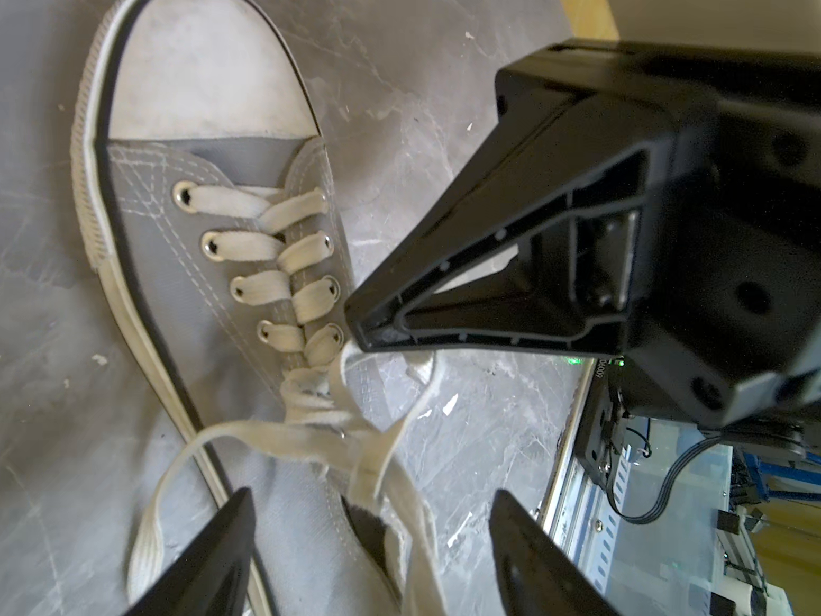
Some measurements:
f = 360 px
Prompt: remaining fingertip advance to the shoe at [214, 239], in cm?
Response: 5.1

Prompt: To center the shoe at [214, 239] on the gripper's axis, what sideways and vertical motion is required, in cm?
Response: left: 5.0, then up: 5.4

